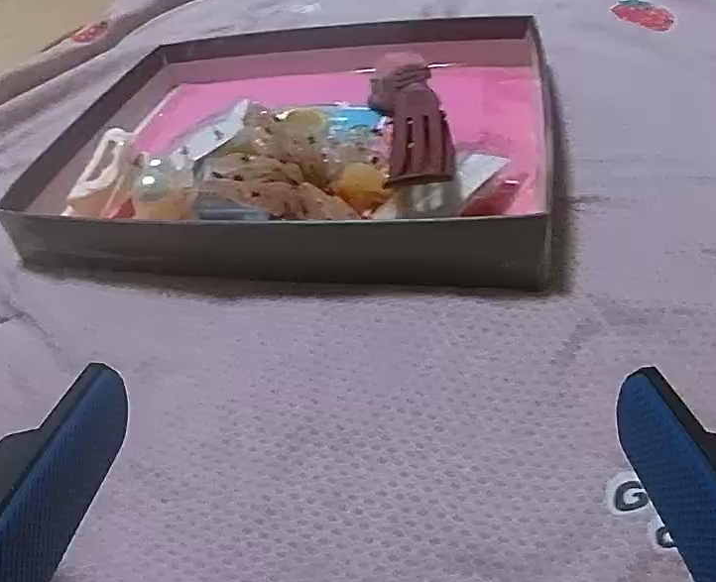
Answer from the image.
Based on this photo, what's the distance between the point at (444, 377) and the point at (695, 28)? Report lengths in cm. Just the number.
37.5

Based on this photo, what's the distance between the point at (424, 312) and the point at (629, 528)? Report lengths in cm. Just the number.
12.3

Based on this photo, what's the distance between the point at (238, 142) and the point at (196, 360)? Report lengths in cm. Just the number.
12.5

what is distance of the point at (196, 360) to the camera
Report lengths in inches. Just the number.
10.2

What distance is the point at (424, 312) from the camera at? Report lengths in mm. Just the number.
256

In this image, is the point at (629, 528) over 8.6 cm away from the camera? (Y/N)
Y

